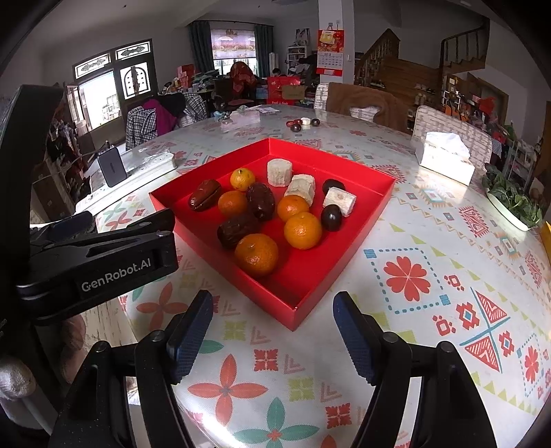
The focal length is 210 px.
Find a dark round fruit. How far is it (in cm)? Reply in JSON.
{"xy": [331, 216], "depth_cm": 21.0}
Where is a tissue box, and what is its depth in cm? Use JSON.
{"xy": [433, 158], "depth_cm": 33.2}
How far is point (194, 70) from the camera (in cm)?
302.0
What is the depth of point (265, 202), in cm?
22.5
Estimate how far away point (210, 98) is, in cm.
301.8
